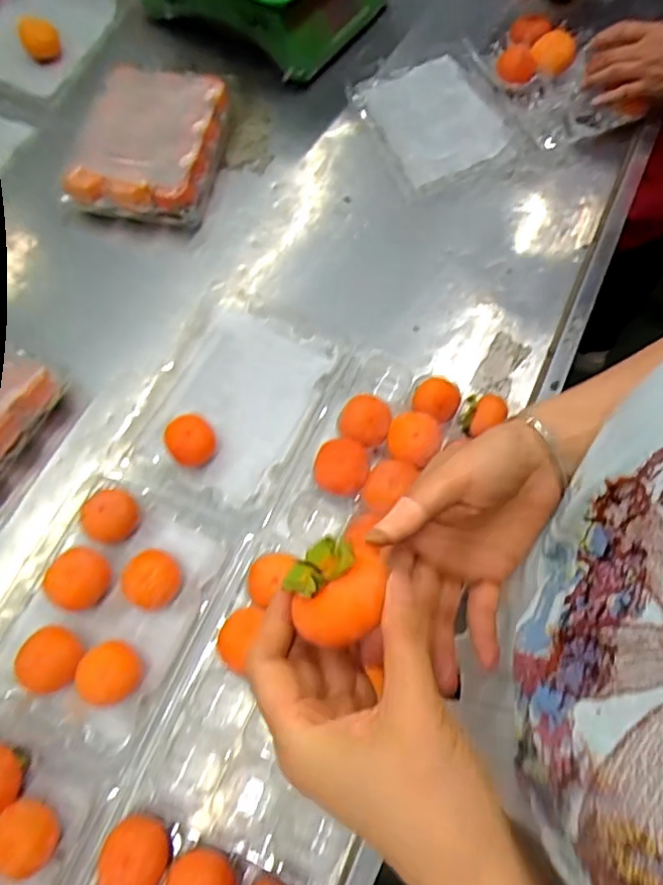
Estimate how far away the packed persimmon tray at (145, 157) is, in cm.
72.1
